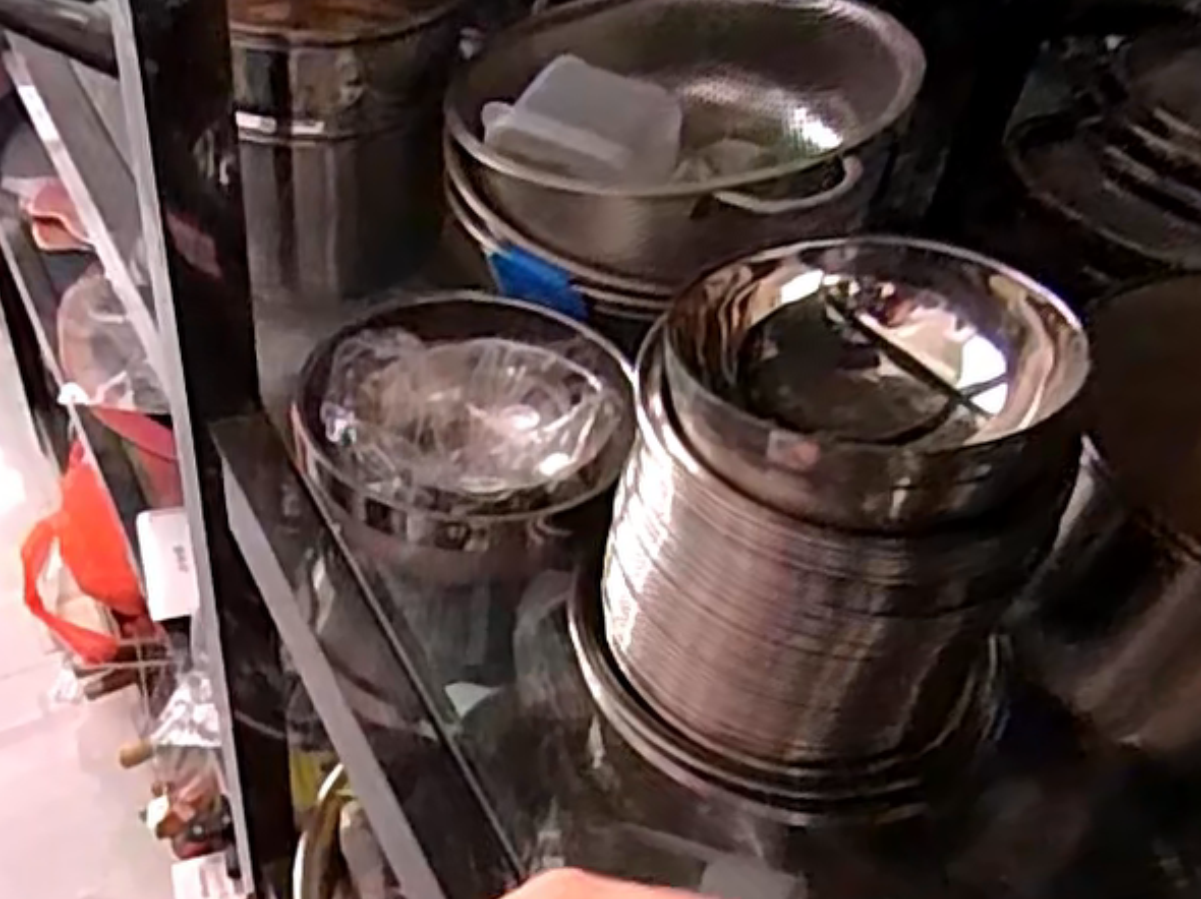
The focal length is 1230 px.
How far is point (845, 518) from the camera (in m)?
0.37
